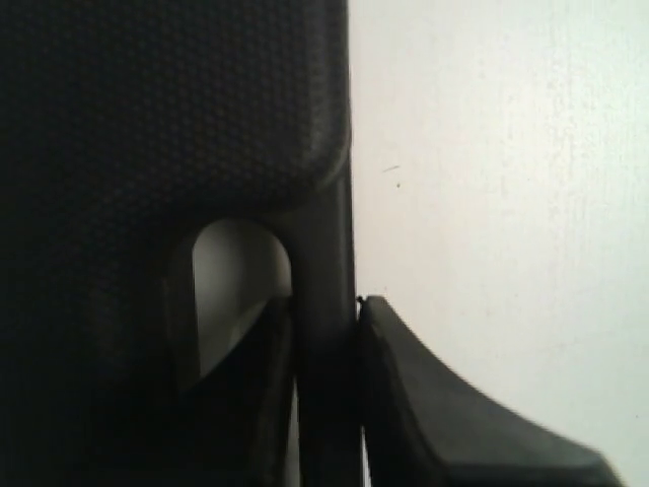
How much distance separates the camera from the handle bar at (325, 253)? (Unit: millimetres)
97 mm
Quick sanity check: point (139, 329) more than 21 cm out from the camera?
no
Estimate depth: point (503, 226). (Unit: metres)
0.138 m
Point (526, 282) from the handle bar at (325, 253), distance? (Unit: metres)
0.072 m
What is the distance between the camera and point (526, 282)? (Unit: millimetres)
140 mm
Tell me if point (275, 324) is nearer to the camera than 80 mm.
no
